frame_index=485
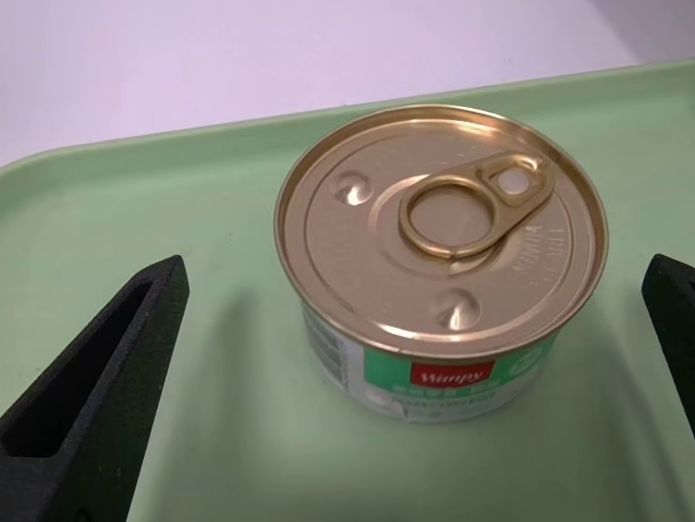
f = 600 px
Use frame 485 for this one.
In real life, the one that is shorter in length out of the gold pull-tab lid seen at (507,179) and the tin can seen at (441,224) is the gold pull-tab lid.
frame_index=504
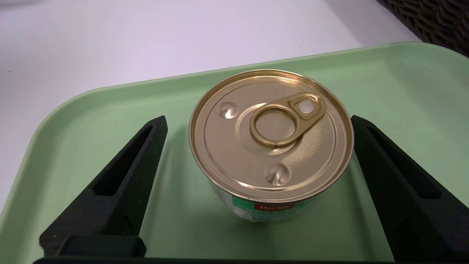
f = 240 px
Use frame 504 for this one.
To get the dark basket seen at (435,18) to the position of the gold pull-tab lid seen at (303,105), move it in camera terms 117 mm to the left, 72 mm down and 68 mm back.
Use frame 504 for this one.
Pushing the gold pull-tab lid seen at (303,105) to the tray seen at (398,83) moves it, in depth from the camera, farther
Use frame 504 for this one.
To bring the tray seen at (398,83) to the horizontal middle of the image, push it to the left.
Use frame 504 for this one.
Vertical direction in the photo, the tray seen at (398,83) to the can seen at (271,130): down.
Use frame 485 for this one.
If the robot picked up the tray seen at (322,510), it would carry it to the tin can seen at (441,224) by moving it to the right in the frame.
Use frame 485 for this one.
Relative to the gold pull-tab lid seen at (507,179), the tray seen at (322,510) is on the left in the image.
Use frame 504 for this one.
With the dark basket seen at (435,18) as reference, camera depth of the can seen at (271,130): closer.
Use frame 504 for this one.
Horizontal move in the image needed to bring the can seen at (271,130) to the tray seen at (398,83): right.
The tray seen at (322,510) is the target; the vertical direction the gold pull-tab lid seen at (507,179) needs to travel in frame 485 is down.
